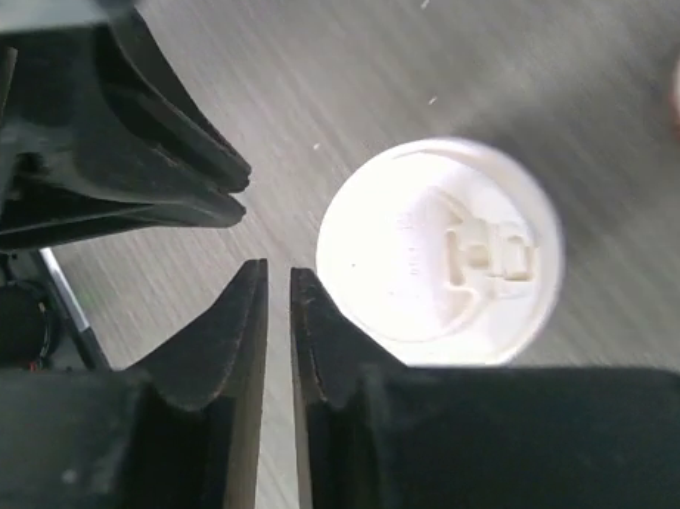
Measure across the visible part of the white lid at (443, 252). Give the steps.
Physical size ≈ 8.6 cm
Opposite edges: (317, 252), (562, 252)
Size in pixels = 562 - 317 = 245 px
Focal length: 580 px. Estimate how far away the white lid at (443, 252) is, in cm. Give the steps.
Distance from the camera = focal length · physical size / size in pixels = 580 · 8.6 / 245 = 20.4 cm
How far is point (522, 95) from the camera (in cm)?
30.0
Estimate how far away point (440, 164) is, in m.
0.203
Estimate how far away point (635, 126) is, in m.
0.279
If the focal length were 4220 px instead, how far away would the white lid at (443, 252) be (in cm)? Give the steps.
Distance from the camera = focal length · physical size / size in pixels = 4220 · 8.6 / 245 = 148.1 cm
